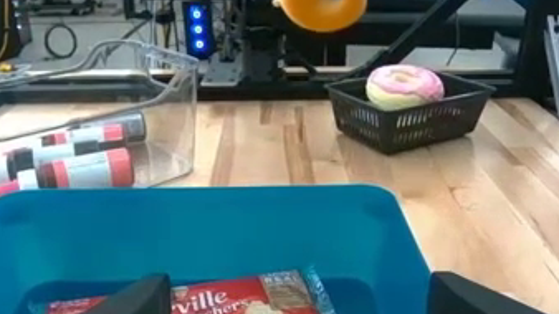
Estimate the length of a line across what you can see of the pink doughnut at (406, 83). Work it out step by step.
True span ~ 8.3 cm
Edges: (366, 87), (444, 87)
Span in the image = 444 - 366 = 78 px
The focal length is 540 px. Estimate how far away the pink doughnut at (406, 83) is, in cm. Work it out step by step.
Depth = focal length * true span / span in the image = 540 * 8.3 / 78 = 57.5 cm
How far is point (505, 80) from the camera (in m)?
0.728
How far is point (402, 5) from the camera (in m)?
0.941
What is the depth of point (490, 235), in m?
0.414
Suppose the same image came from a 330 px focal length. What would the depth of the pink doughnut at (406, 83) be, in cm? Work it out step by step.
Depth = focal length * true span / span in the image = 330 * 8.3 / 78 = 35.1 cm
